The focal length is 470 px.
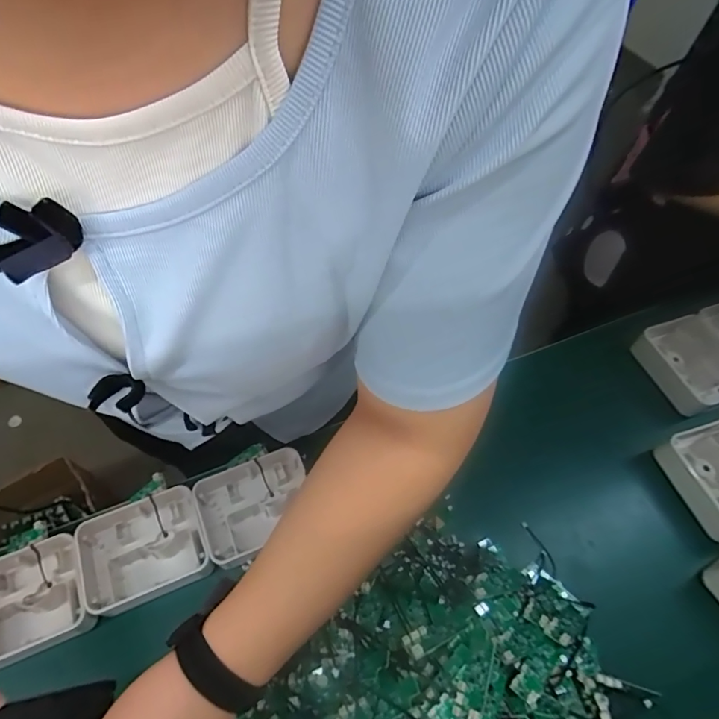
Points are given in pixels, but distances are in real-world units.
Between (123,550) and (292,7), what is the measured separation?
0.539 m

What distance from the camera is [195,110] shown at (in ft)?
0.544

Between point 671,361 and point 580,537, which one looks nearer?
point 580,537

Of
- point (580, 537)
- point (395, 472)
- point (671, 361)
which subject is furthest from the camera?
point (671, 361)

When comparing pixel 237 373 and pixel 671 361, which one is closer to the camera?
pixel 237 373

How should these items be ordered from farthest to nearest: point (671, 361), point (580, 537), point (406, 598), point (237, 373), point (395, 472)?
point (671, 361) > point (580, 537) > point (406, 598) > point (395, 472) > point (237, 373)

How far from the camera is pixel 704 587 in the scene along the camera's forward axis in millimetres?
520

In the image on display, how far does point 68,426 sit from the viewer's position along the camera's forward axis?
133.1 centimetres

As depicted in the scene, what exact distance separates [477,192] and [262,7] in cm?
10.4

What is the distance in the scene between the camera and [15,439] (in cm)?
124.4

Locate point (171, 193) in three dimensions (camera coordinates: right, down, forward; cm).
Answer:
(-7.6, -6.6, 18.8)

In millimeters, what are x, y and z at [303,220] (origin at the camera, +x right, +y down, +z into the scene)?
(-24, -56, 195)

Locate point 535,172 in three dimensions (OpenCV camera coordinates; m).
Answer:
(0.073, -0.077, 0.209)

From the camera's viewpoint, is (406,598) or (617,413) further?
(617,413)

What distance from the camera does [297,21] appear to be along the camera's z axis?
152mm

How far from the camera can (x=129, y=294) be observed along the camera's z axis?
21.3 centimetres

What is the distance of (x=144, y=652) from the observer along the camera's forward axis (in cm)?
46.1

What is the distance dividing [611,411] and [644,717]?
46.0cm

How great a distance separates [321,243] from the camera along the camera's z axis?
0.205 m

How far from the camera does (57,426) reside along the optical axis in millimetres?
1316

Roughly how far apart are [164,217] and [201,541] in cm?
39.1

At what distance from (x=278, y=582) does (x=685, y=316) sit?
2.126ft

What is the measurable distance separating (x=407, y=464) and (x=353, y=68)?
0.721ft
